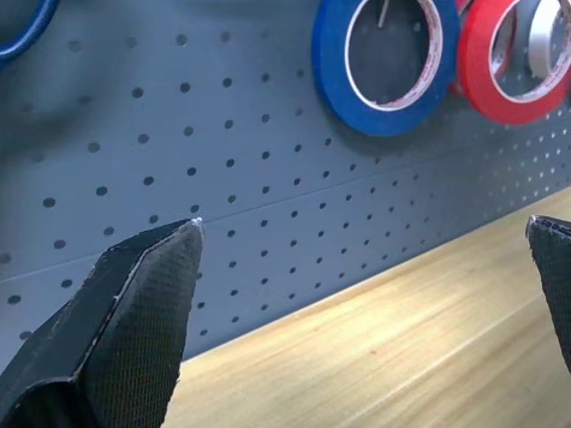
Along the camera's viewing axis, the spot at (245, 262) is 0.357 m out.
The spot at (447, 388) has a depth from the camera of 0.322 m.
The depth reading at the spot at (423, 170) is 0.421 m.
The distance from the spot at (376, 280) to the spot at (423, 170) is 0.109 m.
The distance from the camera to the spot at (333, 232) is 0.393 m.
